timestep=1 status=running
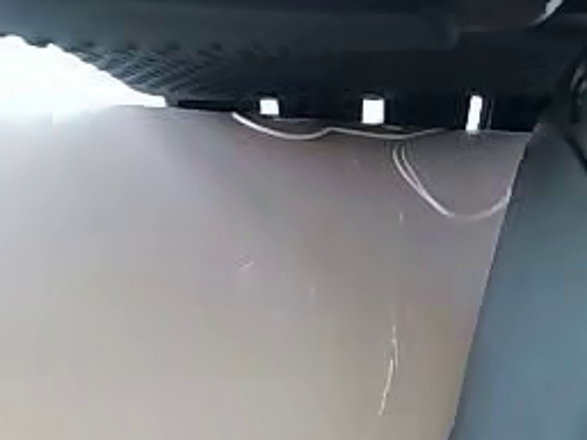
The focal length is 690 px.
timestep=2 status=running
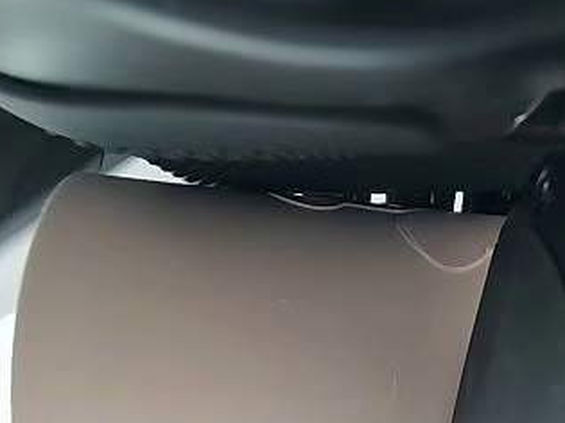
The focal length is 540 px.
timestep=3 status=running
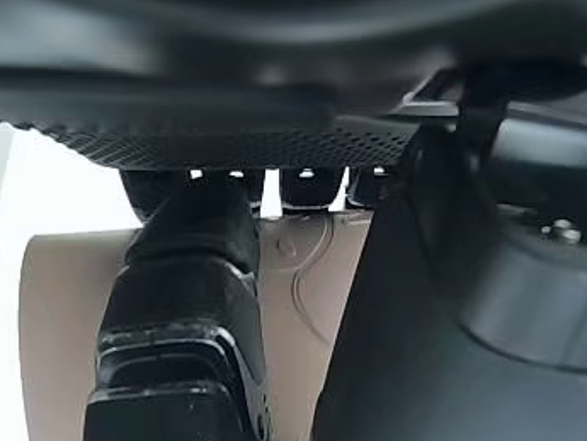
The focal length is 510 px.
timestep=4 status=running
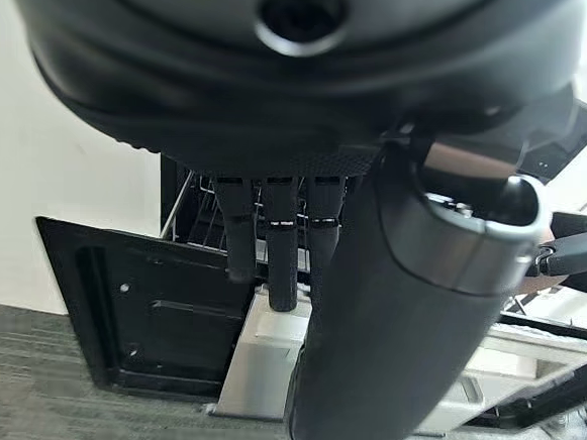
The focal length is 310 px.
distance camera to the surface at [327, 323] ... 6.8 cm
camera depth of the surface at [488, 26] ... 4.0 cm
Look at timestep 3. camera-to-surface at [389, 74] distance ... 5.8 cm
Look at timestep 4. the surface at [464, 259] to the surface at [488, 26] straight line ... 3.3 cm
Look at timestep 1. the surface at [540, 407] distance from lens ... 6.6 cm
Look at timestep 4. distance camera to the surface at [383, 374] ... 6.4 cm
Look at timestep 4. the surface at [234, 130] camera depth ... 6.2 cm
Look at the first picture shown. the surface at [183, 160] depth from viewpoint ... 8.8 cm
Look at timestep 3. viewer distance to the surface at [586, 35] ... 5.3 cm
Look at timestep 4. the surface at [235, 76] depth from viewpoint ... 5.0 cm
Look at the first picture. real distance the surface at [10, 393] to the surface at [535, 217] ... 6.1 cm
